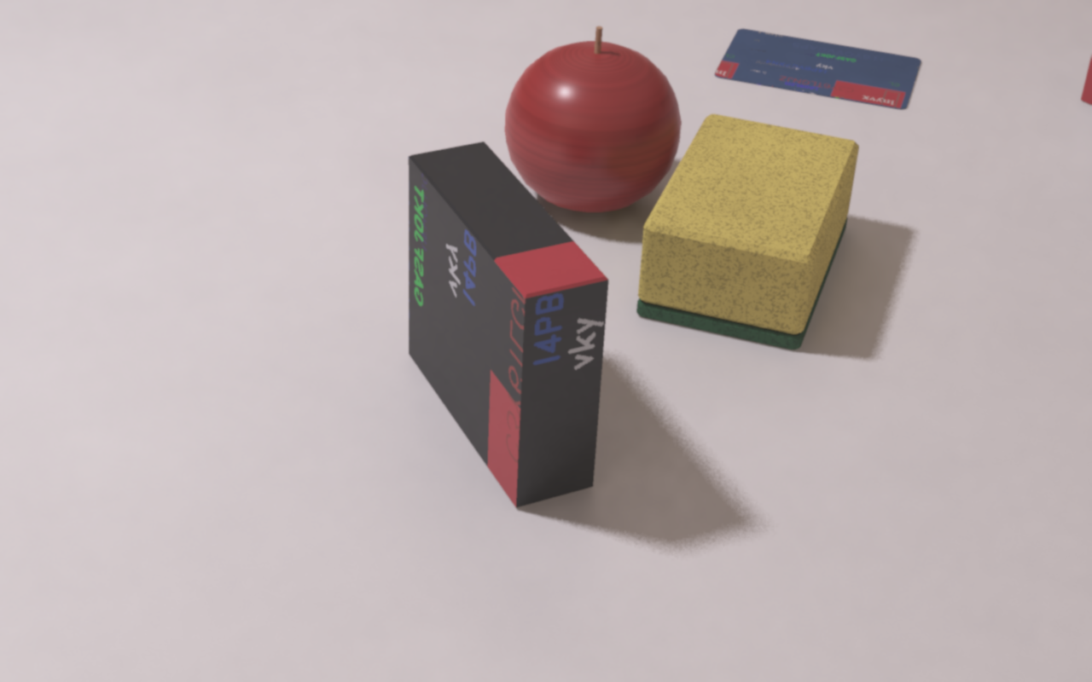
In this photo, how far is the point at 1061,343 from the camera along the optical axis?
62.4 centimetres

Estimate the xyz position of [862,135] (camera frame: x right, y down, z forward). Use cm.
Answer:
(13.4, -8.7, 74.6)

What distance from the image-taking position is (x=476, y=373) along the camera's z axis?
543 mm

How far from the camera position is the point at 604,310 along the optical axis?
1.668 feet

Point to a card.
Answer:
(820, 68)

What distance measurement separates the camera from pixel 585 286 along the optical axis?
500mm

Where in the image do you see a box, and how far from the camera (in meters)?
(505,321), 0.510 meters

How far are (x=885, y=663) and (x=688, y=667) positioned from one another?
5.5 centimetres

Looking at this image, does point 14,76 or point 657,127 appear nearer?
point 657,127

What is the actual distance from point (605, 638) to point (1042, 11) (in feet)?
1.626

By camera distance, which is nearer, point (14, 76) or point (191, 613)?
point (191, 613)

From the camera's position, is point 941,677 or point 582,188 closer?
point 941,677

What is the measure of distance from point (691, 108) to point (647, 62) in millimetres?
99

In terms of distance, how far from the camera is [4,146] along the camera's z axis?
2.320 ft

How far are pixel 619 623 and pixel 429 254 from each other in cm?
13.6

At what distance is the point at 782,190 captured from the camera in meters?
0.627

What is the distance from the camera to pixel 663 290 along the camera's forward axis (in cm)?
61.6

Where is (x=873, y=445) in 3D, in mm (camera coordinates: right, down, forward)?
(106, 34, 571)

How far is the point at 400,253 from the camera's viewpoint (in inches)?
25.74
